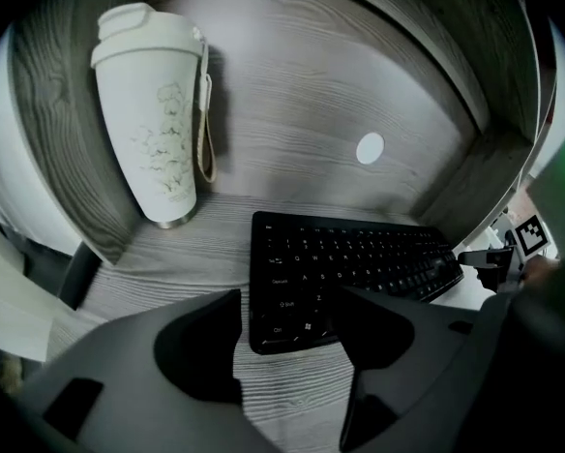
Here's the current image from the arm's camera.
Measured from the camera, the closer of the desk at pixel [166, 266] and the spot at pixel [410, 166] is the desk at pixel [166, 266].
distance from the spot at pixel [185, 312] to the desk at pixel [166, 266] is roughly 9.1 centimeters
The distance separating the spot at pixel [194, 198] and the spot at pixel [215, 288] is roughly 10.8 centimeters.
